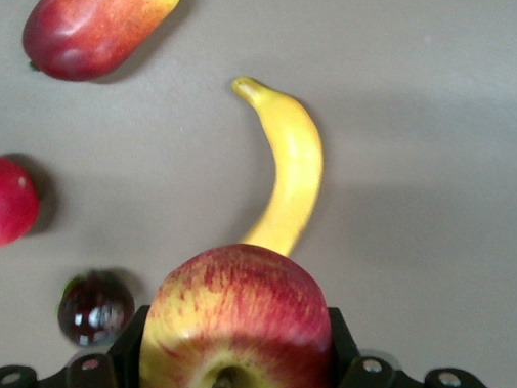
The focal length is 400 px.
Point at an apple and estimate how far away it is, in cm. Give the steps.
Position in the image: (237, 343)
Edges: (143, 335), (331, 335)
Span in the image = 331 - 143 = 188 px
Real span ~ 6.1 cm
Distance from the camera = focal length * real span / span in the image = 400 * 6.1 / 188 = 13.0 cm
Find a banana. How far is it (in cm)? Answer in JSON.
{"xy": [287, 123], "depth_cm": 29.7}
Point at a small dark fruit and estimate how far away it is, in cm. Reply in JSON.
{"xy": [95, 307], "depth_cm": 31.5}
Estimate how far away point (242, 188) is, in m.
0.342
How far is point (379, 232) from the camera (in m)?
0.347
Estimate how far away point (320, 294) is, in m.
0.144
